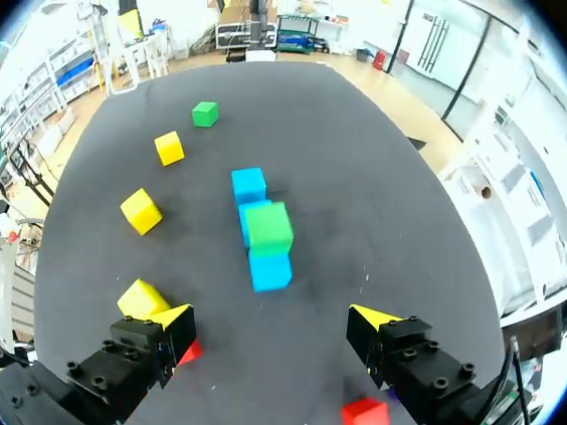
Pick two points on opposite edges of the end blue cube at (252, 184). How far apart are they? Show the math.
True size: about 3.0 cm
Endpoints: (233, 188), (264, 182)
Apparent size = sqrt((264 - 233)^2 + (188 - 182)^2) = 32 px
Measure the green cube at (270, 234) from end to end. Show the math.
True size: about 3.5 cm
Endpoints: (266, 205), (273, 254)
Apparent size = sqrt((273 - 266)^2 + (254 - 205)^2) = 49 px
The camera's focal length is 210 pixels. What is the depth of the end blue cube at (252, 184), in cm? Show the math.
Depth = focal length * true size / apparent size = 210 * 3.0 / 32 = 19.7 cm
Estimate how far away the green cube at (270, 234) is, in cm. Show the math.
Depth = focal length * true size / apparent size = 210 * 3.5 / 49 = 15.0 cm
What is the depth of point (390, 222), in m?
0.224
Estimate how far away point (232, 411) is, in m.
0.127
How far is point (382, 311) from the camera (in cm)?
17.6
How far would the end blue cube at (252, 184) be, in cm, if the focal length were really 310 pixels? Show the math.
Depth = focal length * true size / apparent size = 310 * 3.0 / 32 = 29.1 cm
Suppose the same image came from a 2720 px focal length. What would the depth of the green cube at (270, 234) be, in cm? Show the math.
Depth = focal length * true size / apparent size = 2720 * 3.5 / 49 = 194.3 cm
